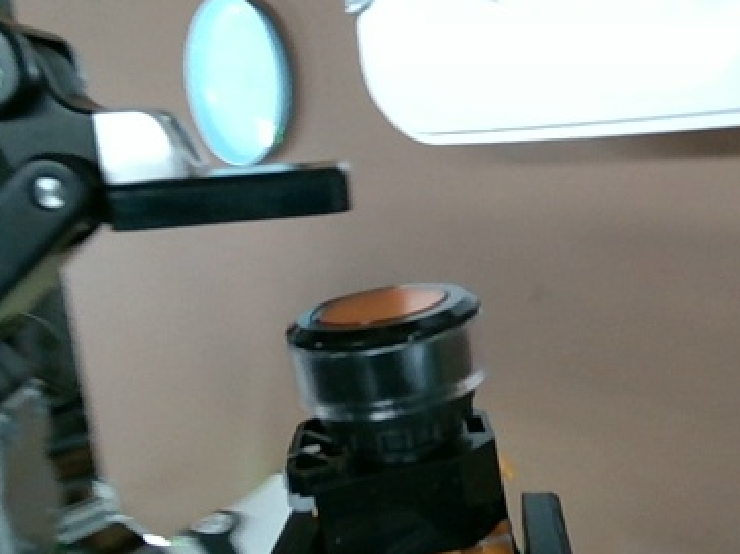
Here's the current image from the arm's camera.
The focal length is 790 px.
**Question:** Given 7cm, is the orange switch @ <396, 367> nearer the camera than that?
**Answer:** No

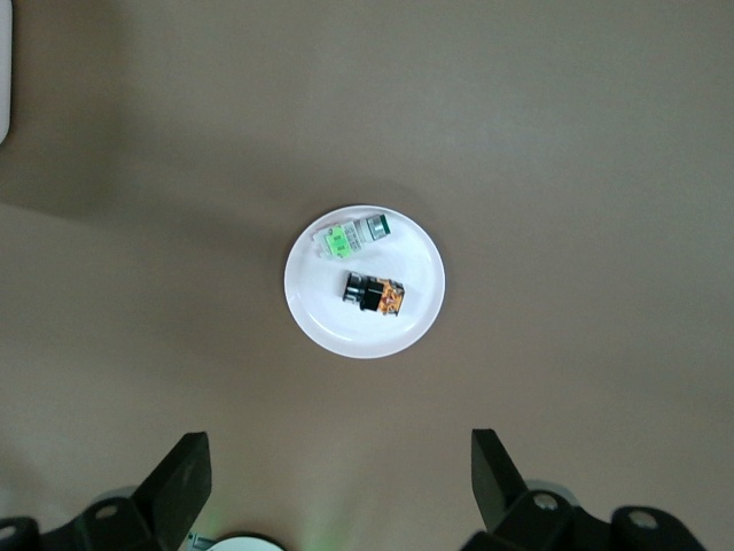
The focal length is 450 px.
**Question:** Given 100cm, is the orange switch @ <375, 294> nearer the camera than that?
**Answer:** Yes

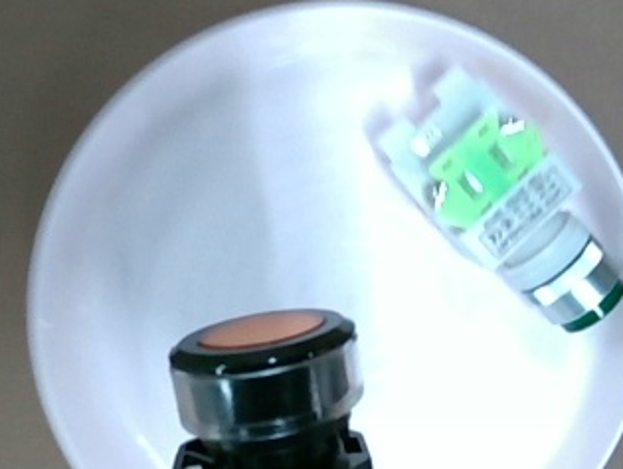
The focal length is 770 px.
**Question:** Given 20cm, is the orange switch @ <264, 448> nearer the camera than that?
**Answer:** Yes

